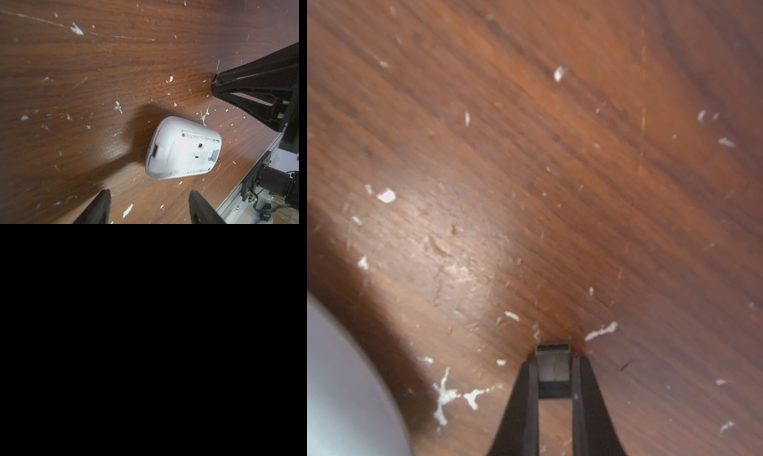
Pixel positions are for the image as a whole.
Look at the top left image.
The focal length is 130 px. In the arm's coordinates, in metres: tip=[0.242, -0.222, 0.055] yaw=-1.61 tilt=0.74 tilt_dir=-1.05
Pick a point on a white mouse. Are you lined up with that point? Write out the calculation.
White mouse: pixel (182, 149)
Where the gripper would land, going straight down: (129, 174)
Offset right in the picture ≈ 0.038 m
Offset up in the picture ≈ 0.023 m
Picture right, in the arm's axes = (cos(yaw), sin(yaw)) = (cos(-1.61), sin(-1.61)) = (-0.039, -0.999)
Picture up, in the arm's axes = (-sin(yaw), cos(yaw)) = (0.999, -0.039)
Move = offset right · picture right + offset up · picture up = 0.038 · (-0.039, -0.999) + 0.023 · (0.999, -0.039) = (0.021, -0.039) m
Target = tip + move = (0.242, -0.222) + (0.021, -0.039) = (0.263, -0.261) m
Length of the move = √(0.021² + (-0.039)²) = 0.044 m
Lined up (within 0.02 m)? 0.044 ≥ 0.02, so no
